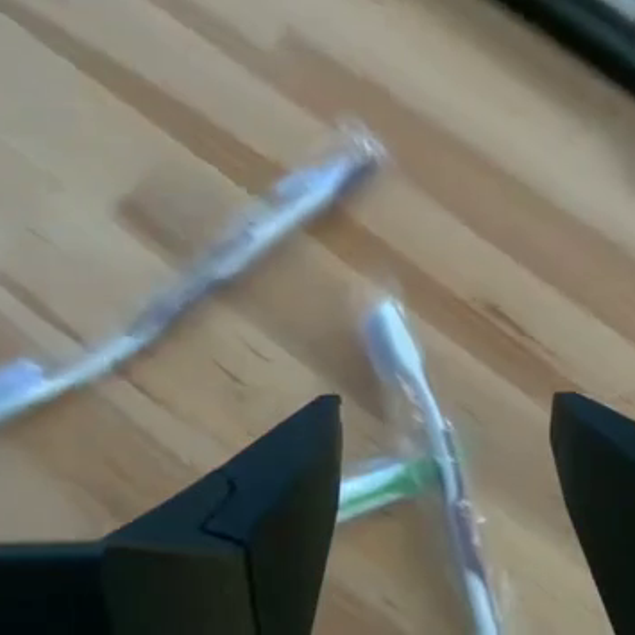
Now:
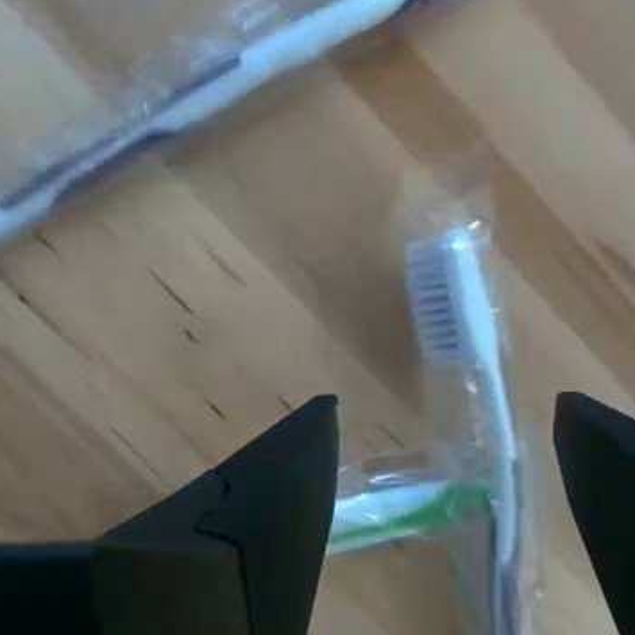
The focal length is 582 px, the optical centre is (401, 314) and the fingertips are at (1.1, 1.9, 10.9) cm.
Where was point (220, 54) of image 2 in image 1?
[241, 234]
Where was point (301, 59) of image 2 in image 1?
[287, 229]
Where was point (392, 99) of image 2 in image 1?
[339, 242]
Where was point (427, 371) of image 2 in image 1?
[385, 393]
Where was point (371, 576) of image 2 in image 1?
[373, 534]
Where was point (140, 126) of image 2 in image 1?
[201, 279]
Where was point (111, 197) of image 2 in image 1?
[187, 322]
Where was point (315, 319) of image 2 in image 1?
[313, 373]
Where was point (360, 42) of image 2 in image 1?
[318, 215]
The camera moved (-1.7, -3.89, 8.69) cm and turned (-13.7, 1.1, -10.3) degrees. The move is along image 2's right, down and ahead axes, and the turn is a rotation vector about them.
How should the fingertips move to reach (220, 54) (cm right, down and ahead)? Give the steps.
In image 1: (241, 234)
Lens distortion: small, but the point shifts too little to triangulate reliably
Depth ≈ 12.0 cm
Right of the camera = (x − centre x) × depth ÷ focal length = (220 − 401) × 12.0 ÷ 582 = -3.7 cm
Down from the camera = (y − centre y) × depth ÷ focal length = (54 − 314) × 12.0 ÷ 582 = -5.4 cm
From the fingertips = (right, down, depth) − fingertips = (-3.7, -5.4, 12.0) − (1.1, 1.9, 10.9) = (-4.8, -7.3, 1.1) cm
Between the fingers? no
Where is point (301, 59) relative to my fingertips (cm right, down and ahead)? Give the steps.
In image 1: (287, 229)
Lens distortion: small
With the camera's turn undone = (287, 229) rotated by (13.7, -1.1, 10.3) degrees = (298, 57)
Parallax in x = 298 − 301 = -3 px, too small to triangulate
Depth ≈ 12.5 cm
Right of the camera = (x − centre x) × depth ÷ focal length = (301 − 401) × 12.5 ÷ 582 = -2.1 cm
Down from the camera = (y − centre y) × depth ÷ focal length = (59 − 314) × 12.5 ÷ 582 = -5.5 cm
From the fingertips = (right, down, depth) − fingertips = (-2.1, -5.5, 12.5) − (1.1, 1.9, 10.9) = (-3.2, -7.4, 1.6) cm
Between the fingers? no
